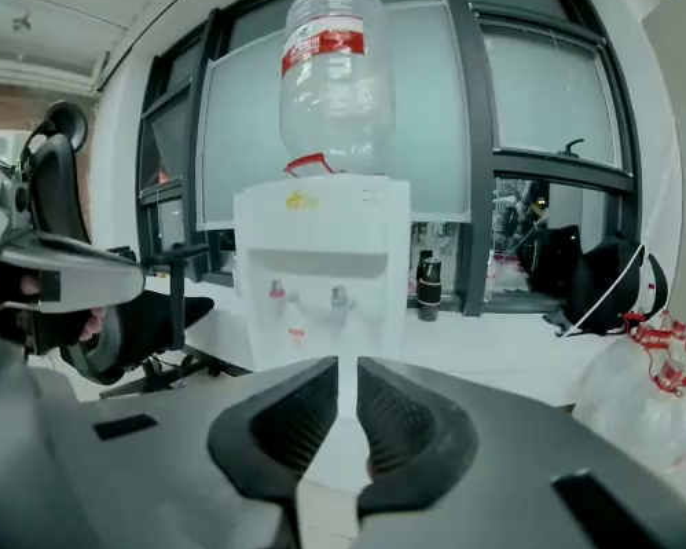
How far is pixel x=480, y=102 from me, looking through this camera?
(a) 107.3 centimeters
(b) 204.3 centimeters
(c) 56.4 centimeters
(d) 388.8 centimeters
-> (c)
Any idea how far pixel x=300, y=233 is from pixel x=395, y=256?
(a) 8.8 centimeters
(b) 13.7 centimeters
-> (b)
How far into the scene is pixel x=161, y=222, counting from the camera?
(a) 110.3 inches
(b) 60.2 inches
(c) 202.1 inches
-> (b)
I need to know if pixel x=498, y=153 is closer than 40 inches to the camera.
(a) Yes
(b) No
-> (a)
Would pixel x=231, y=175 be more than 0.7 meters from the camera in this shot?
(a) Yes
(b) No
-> (a)
